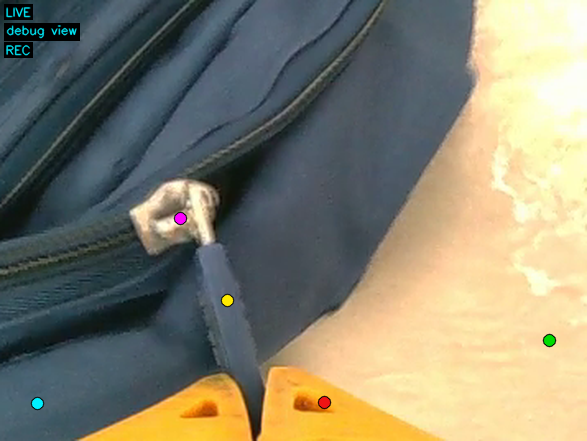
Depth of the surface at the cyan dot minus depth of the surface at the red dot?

approximately 3.2 centimeters

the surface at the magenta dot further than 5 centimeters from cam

yep

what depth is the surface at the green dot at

approximately 15.9 centimeters

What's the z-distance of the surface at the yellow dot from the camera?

approximately 9.2 centimeters

